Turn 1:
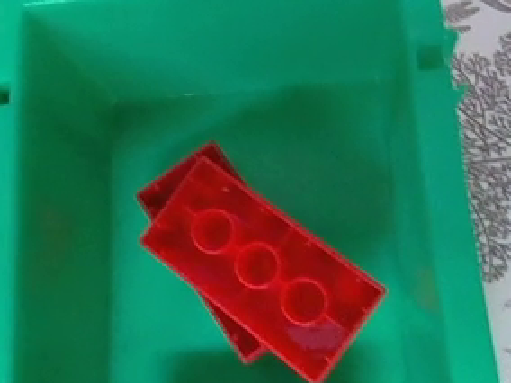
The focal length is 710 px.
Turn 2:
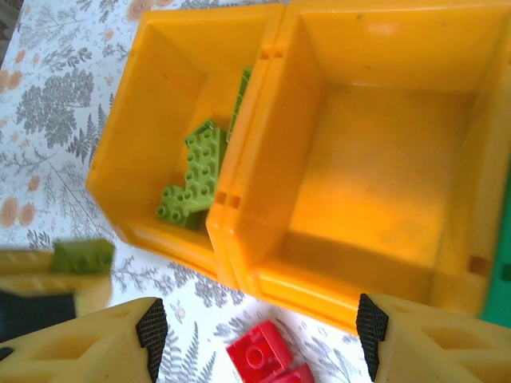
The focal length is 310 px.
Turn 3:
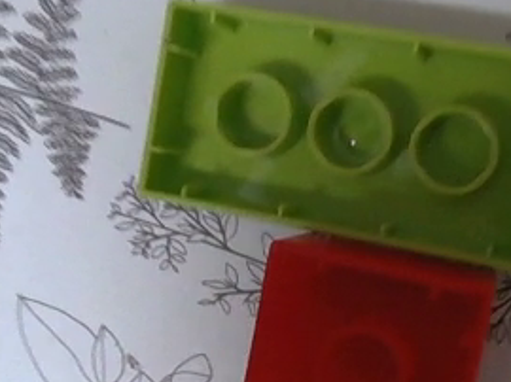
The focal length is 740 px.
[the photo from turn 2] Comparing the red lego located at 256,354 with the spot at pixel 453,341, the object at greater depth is the red lego located at 256,354.
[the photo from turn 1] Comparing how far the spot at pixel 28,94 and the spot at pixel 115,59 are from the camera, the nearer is the spot at pixel 28,94.
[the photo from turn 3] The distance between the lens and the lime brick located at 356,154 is 12 cm.
